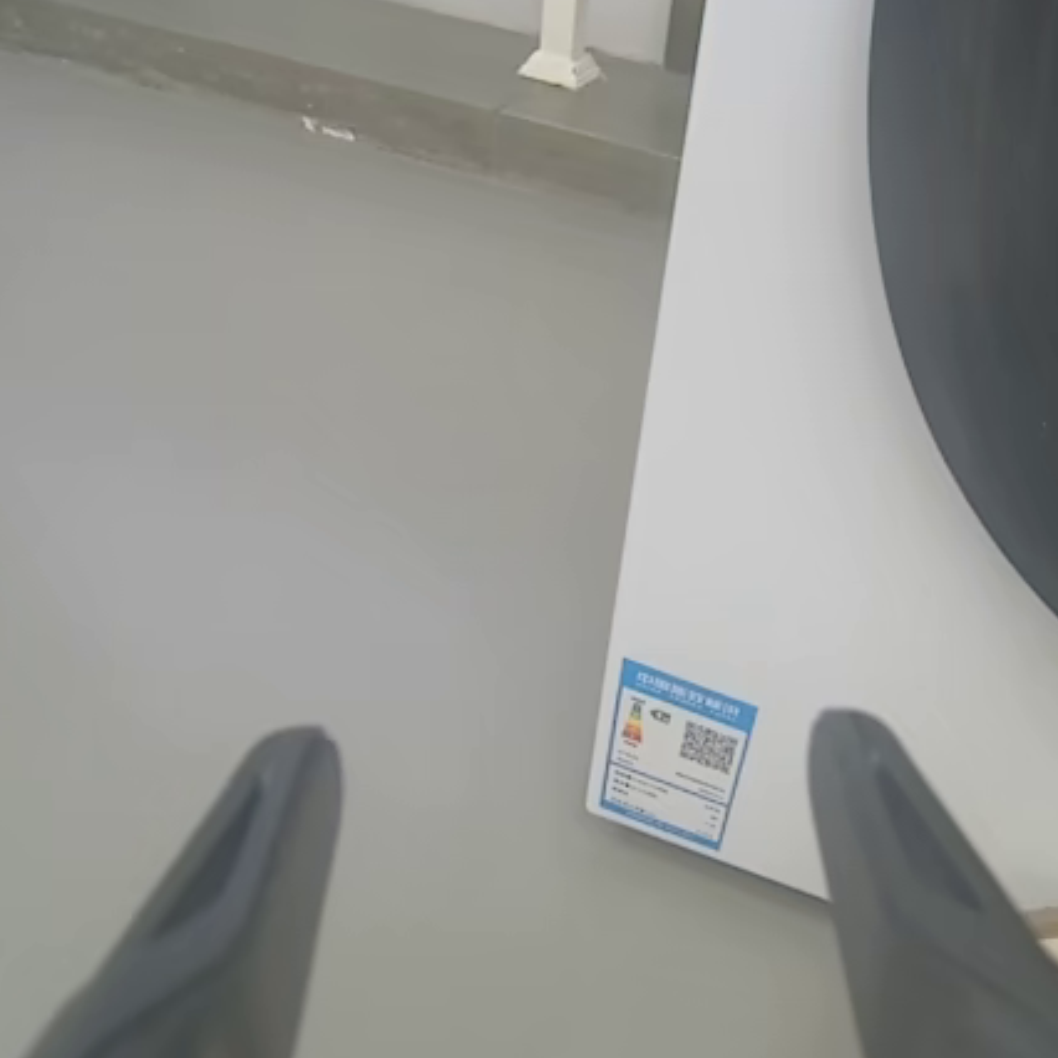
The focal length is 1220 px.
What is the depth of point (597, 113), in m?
1.16
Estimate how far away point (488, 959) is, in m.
0.57
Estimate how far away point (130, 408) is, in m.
0.87
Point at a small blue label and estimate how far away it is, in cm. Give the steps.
Position in the image: (679, 726)
Endpoints: (612, 739), (738, 776)
Span in the image = sqrt((738 - 612)^2 + (776 - 739)^2) = 131 px
Actual span ≈ 6.3 cm
Distance = focal length * actual span / span in the image = 1220 * 6.3 / 131 = 58.7 cm
